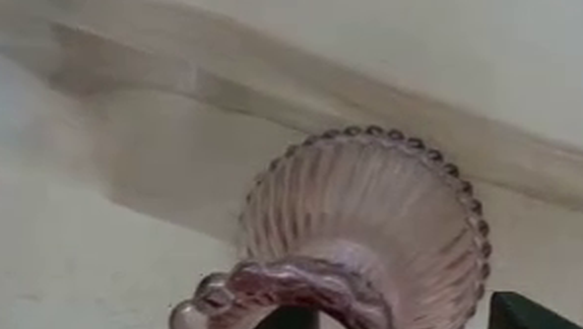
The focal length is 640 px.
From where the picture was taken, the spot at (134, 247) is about 19.0 centimetres away.
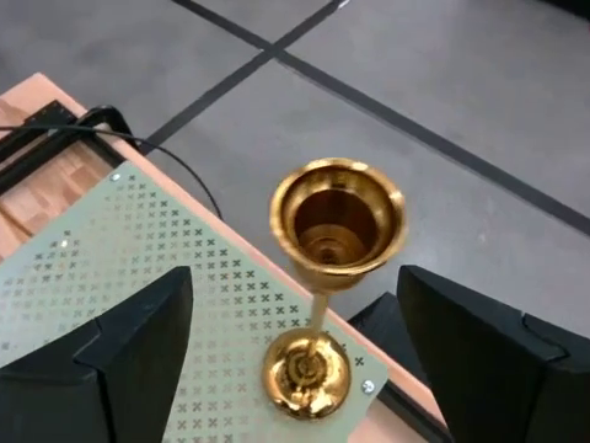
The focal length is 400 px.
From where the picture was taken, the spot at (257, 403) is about 29.4 centimetres away.
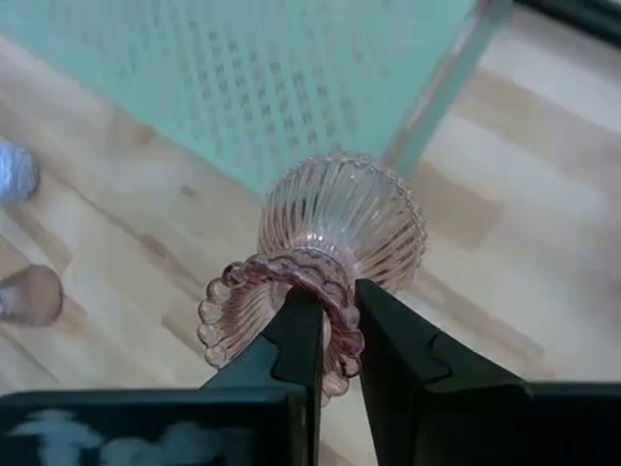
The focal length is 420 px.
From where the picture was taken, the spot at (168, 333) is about 41.5 centimetres away.
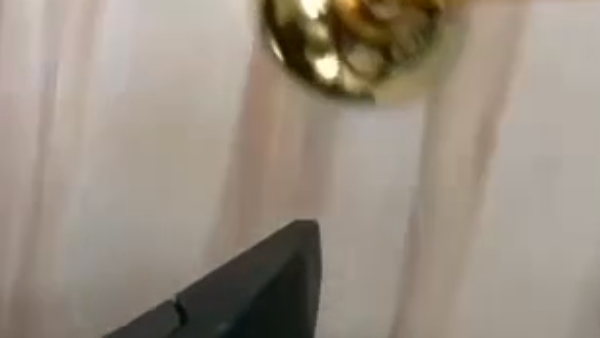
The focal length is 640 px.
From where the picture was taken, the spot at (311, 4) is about 19.7 centimetres away.
